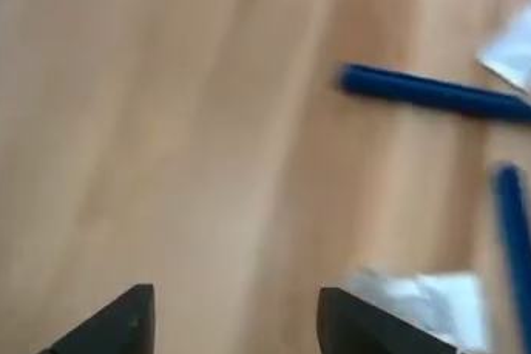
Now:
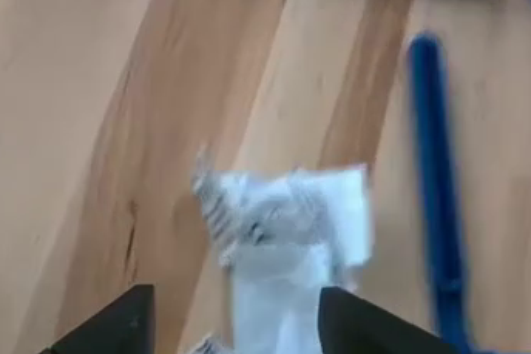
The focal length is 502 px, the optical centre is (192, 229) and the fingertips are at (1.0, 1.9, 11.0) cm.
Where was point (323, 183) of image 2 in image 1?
[442, 284]
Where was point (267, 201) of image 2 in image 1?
[399, 297]
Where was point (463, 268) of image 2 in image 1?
out of view
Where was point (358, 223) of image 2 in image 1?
[474, 317]
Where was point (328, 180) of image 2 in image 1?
[445, 282]
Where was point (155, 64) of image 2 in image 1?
[297, 188]
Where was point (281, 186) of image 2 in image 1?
[409, 285]
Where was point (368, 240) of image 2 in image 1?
[484, 334]
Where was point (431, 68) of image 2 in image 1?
[514, 191]
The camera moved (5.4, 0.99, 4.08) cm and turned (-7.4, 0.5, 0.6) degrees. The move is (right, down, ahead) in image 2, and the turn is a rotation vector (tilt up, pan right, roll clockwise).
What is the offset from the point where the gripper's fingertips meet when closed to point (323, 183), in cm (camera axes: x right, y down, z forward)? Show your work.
In image 1: (442, 284)
Lens distortion: small
Without the rotation = (442, 284) rotated by (7.4, -0.5, -0.6) degrees = (435, 216)
Disparity in x = 435 - 323 = 112 px
Pixels from centre = 435 - 192 = 243 px
Depth = (focal length × move right - pixels from centre × move ahead) / disparity = (502 × 5.4 - 243 × 4.08) / 112 = (2710.8 - 991.44) / 112 = 1719.36 / 112 = 15.4 cm
Right of the camera = (x - centre x) × depth / focal length = (323 - 192) × 15.4 / 502 = 4.0 cm
Down from the camera = (y - centre y) × depth / focal length = (183 - 229) × 15.4 / 502 = -1.4 cm
Offset = (right, down, depth) - fingertips = (4.0, -1.4, 15.4) - (1.0, 1.9, 11.0) = (3.0, -3.3, 4.4) cm
Between the fingers? no
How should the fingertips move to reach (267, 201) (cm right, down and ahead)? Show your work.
In image 1: (399, 297)
Lens distortion: small
Without the rotation = (399, 297) rotated by (7.4, -0.5, -0.6) degrees = (392, 230)
Disparity in x = 392 - 267 = 125 px
Pixels from centre = 392 - 192 = 200 px
Depth = (focal length × move right - pixels from centre × move ahead) / disparity = (502 × 5.4 - 200 × 4.08) / 125 = (2710.8 - 816) / 125 = 1894.8 / 125 = 15.2 cm
Right of the camera = (x - centre x) × depth / focal length = (267 - 192) × 15.2 / 502 = 2.3 cm
Down from the camera = (y - centre y) × depth / focal length = (201 - 229) × 15.2 / 502 = -0.8 cm
Offset = (right, down, depth) - fingertips = (2.3, -0.8, 15.2) - (1.0, 1.9, 11.0) = (1.3, -2.7, 4.2) cm
Between the fingers? no
